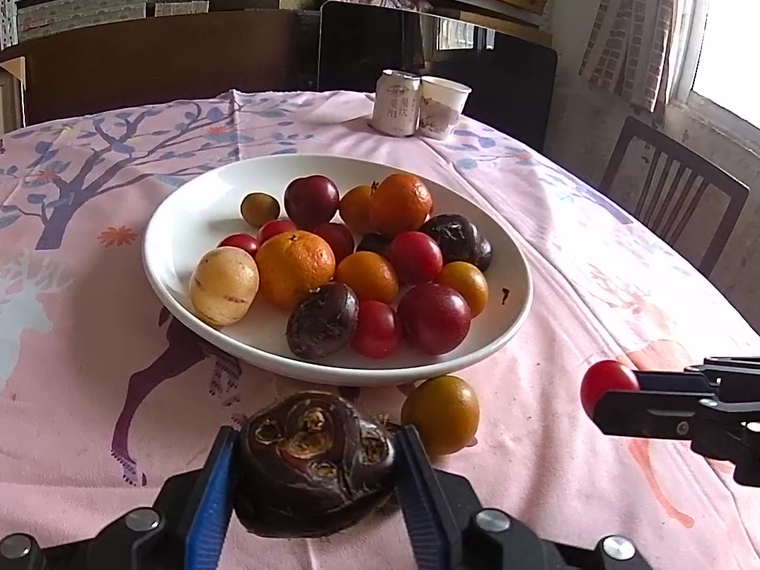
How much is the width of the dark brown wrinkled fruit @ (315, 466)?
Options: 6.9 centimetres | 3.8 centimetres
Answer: 3.8 centimetres
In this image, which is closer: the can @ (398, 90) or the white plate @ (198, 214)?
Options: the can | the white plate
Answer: the white plate
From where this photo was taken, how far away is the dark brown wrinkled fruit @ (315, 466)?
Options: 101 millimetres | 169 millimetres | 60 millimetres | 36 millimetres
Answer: 101 millimetres
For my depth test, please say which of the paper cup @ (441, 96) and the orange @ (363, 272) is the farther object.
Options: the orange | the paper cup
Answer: the paper cup
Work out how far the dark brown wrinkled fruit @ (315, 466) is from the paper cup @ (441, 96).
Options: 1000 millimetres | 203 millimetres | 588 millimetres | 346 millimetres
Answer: 588 millimetres
